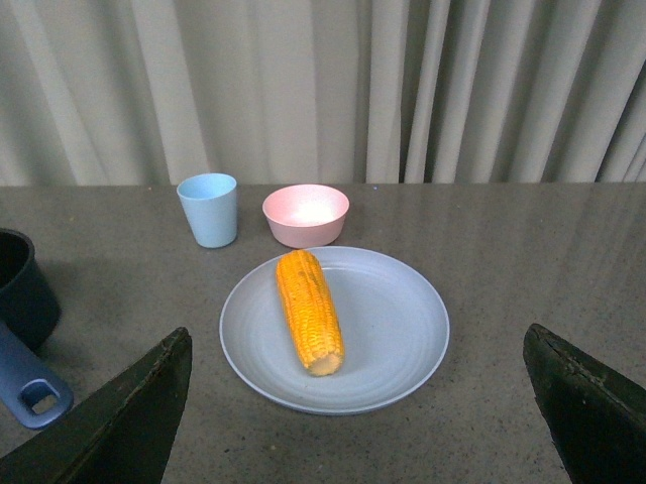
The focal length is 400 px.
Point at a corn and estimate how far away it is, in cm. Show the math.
Location: (306, 297)
Endpoints: (287, 319), (333, 306)
Span in pixels = sqrt((333 - 287)**2 + (319 - 306)**2) = 48 px
True span ~ 4.5 cm
Depth = focal length * true span / span in pixels = 400 * 4.5 / 48 = 37.5 cm
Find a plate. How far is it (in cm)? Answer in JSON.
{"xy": [394, 318], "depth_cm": 42.0}
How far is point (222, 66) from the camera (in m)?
0.621
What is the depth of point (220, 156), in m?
0.704
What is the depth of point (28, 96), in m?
0.652
